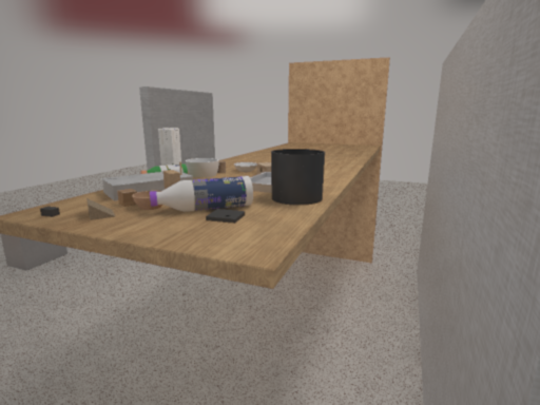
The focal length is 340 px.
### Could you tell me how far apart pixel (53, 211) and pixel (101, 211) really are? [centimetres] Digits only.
10.5

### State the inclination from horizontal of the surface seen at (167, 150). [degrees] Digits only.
90

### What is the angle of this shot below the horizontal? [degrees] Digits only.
15

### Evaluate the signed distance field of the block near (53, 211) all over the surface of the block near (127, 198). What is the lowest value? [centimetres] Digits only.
11.9

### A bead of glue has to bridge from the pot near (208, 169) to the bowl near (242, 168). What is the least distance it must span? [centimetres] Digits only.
6.5

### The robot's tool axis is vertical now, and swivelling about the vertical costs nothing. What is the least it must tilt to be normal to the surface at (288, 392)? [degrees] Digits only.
0

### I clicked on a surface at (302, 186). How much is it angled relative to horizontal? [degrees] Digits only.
89

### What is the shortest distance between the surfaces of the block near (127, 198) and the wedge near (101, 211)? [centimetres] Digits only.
2.8

